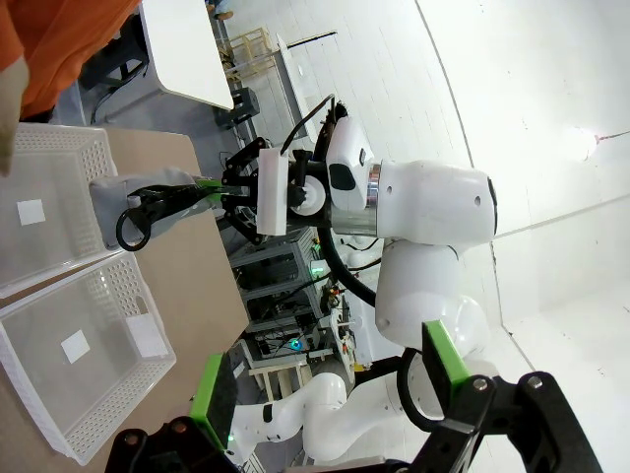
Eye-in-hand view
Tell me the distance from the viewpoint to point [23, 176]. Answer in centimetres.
~40.0 cm.
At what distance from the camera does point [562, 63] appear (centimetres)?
~338.9 cm.
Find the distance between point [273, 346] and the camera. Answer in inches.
~109.4 in.
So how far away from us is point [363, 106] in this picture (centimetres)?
~411.0 cm.
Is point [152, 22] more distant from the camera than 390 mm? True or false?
True.
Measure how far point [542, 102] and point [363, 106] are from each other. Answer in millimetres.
~2324 mm.
